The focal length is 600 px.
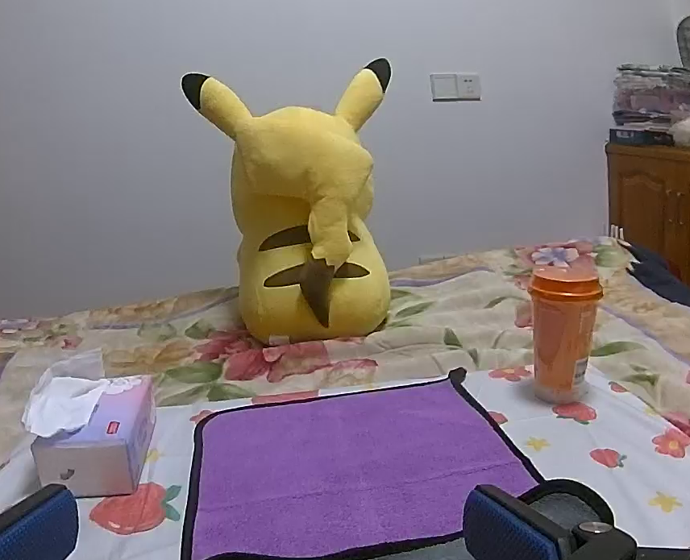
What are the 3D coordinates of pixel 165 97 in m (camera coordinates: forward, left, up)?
(1.743, 0.538, 0.576)

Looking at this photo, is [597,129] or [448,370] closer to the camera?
[448,370]

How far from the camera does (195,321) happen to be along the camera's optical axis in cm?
102.7

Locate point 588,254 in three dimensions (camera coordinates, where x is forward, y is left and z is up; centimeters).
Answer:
(122.2, -52.5, 6.6)

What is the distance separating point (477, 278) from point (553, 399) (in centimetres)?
54.3

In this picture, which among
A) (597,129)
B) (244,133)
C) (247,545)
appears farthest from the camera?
(597,129)

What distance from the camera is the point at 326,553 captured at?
1.291 feet

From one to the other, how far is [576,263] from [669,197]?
32.12 inches

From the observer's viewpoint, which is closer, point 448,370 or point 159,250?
point 448,370

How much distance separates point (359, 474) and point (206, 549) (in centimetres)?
15.6

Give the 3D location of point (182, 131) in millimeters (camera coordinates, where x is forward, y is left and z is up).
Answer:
(1776, 491, 468)

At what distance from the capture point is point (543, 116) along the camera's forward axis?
198.7cm

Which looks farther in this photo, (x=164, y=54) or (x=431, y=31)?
(x=431, y=31)

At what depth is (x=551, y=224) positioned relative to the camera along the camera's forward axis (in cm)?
208.6

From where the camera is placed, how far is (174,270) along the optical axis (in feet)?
6.100

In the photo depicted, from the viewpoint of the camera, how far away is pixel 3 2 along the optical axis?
1.553m

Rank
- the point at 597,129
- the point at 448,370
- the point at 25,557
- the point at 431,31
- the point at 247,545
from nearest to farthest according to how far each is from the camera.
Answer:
the point at 25,557
the point at 247,545
the point at 448,370
the point at 431,31
the point at 597,129

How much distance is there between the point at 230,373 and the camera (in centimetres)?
78.7

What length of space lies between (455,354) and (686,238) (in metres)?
1.307

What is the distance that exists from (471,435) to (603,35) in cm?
195.1

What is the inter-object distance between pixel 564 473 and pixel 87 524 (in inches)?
16.22

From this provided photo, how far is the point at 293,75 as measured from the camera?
5.940 ft

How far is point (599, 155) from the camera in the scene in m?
2.057
